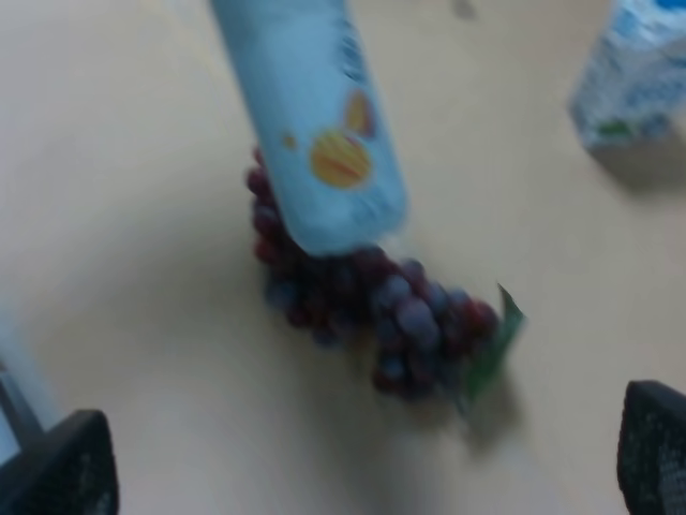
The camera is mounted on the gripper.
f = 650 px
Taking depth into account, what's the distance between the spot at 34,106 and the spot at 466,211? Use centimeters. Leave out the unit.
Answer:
32.0
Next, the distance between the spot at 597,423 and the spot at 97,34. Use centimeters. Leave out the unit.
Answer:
45.2
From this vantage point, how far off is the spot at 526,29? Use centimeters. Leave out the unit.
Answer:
52.9
